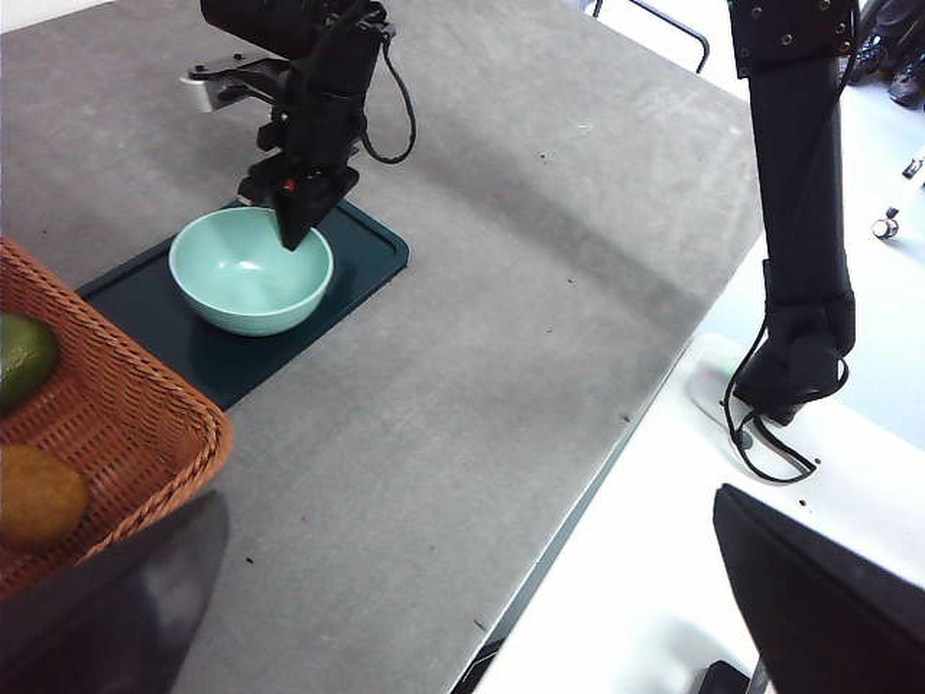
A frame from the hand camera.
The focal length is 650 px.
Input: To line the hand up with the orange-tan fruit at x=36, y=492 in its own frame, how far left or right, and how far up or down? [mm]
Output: Move 256 mm left and 142 mm down.
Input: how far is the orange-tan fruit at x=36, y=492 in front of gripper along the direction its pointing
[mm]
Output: Around 226 mm forward.
